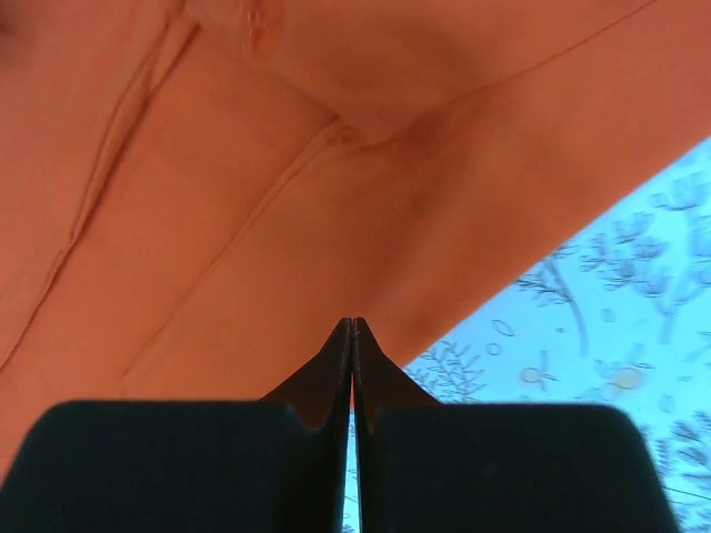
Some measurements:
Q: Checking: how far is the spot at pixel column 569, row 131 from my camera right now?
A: Its depth is about 0.145 m.
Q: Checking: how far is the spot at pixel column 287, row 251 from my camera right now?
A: Its depth is about 0.175 m.
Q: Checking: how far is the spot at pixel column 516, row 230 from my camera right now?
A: Its depth is about 0.158 m.
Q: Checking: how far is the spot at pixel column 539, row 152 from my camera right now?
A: Its depth is about 0.147 m.
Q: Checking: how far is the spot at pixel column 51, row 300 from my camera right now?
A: Its depth is about 0.200 m.
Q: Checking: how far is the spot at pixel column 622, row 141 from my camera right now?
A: Its depth is about 0.147 m.
